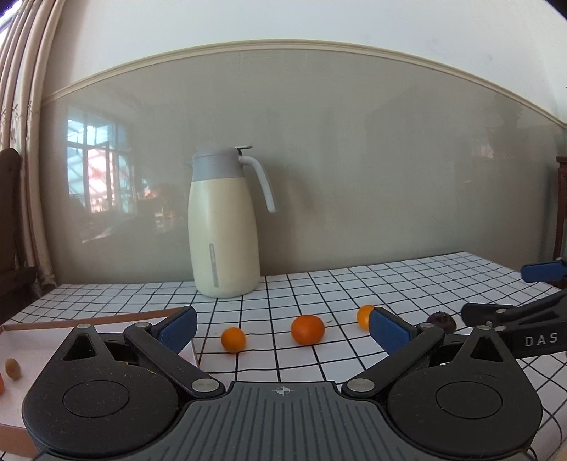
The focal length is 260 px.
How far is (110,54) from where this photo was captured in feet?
1.58

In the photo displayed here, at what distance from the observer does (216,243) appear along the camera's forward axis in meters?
0.46

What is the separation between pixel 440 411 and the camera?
0.147ft

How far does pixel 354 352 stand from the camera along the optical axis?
0.30 m

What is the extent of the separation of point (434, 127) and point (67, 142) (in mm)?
1020

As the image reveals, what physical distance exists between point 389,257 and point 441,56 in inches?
26.35

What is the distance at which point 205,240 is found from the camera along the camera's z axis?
456mm

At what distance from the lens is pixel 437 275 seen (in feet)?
1.67

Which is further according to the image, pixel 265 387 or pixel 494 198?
pixel 494 198

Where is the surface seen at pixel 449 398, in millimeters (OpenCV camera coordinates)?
(42, 38, 48)

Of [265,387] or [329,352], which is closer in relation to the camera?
[265,387]

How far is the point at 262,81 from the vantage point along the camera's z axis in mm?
539

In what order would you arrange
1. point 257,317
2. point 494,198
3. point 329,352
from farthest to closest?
point 494,198 > point 257,317 > point 329,352

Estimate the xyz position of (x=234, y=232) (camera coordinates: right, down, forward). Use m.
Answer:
(-0.085, -0.021, 0.466)

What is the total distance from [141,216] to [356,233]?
20.72 inches

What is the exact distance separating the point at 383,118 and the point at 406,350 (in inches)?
25.64

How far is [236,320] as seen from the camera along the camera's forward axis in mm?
399

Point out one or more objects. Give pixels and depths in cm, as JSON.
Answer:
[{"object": "glossy grey wall panel", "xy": [354, 160], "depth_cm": 59.7}, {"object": "desk", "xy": [408, 284], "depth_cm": 48.1}, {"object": "cream thermos jug", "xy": [224, 227], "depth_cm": 45.6}]
